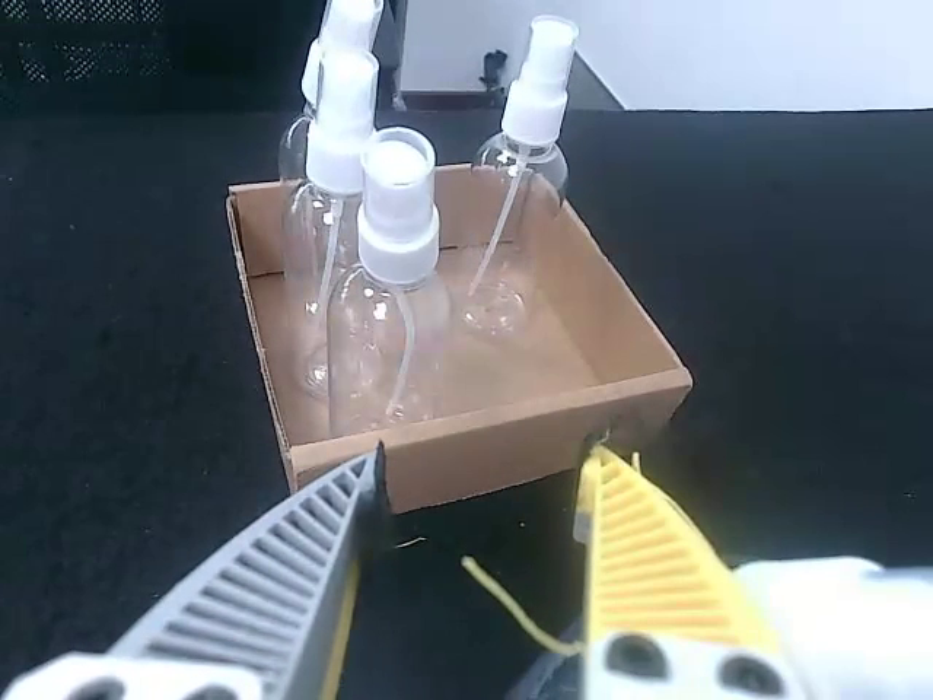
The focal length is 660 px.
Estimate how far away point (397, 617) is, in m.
0.234
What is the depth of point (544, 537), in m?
0.262
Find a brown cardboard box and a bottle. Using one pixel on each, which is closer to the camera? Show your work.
Brown cardboard box: pixel (591, 368), depth: about 31.7 cm
Bottle: pixel (389, 302), depth: about 20.0 cm
Comparison: 20.0 < 31.7
Answer: bottle
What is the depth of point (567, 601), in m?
0.246
